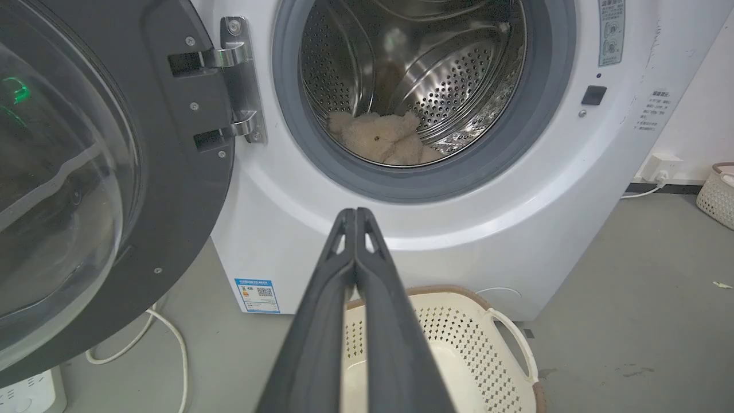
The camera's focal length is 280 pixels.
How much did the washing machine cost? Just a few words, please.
Can't tell from the photo.
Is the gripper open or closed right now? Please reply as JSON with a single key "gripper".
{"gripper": "closed"}
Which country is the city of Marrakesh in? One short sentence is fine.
Marrakesh is in Morocco.
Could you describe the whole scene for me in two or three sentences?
A white front-loading washing machine stands on a grey floor with its round door swung open to the left, and a fluffy beige item lies in its metal drum. A cream laundry basket with small holes sits in front of it, partly hidden by a dark gripper reaching in from the bottom of the view. A power cord lies on the floor at the left, and part of another basket shows at the right edge.
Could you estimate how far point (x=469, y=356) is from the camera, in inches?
20.1 inches.
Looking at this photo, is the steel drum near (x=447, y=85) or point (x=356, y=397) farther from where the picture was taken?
The steel drum near (x=447, y=85).
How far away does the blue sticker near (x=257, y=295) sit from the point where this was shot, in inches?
21.3 inches.
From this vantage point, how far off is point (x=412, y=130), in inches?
23.1 inches.
